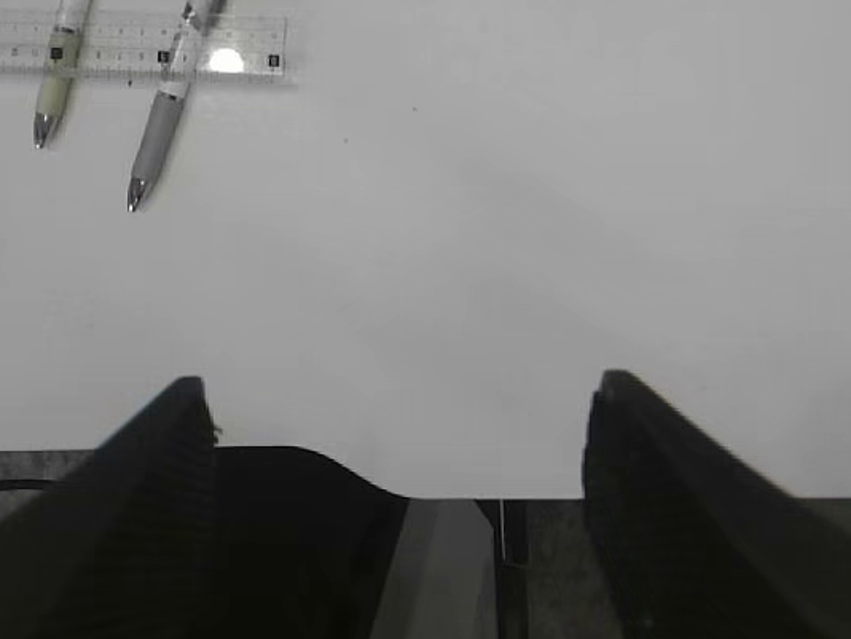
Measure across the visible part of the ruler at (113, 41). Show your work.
Real span ≈ 3.0 cm
Endpoints: (112, 79), (115, 12)
Span in pixels = √((115 - 112)² + (79 - 12)²) = 67 px
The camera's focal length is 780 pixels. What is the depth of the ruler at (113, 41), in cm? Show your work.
Distance = focal length × real span / span in pixels = 780 × 3.0 / 67 = 34.9 cm
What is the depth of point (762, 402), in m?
0.326
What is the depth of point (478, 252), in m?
0.341
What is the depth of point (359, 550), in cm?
72.9
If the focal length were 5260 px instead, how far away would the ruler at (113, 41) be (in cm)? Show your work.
Distance = focal length × real span / span in pixels = 5260 × 3.0 / 67 = 235.5 cm
